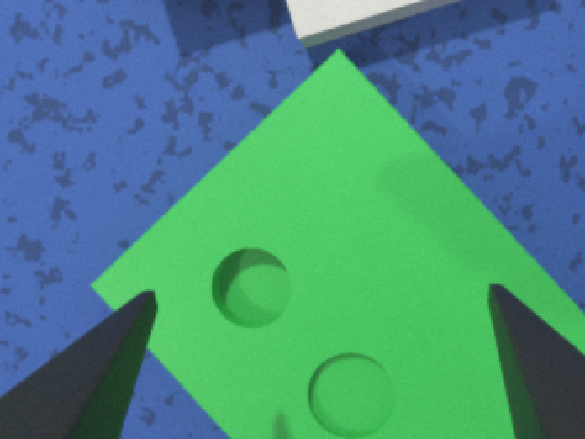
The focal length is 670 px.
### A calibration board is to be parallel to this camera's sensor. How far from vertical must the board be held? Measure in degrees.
80

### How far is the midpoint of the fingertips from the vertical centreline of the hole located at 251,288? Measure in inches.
1

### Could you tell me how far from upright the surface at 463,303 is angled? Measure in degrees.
90

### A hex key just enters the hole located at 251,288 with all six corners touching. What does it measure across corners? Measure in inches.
1

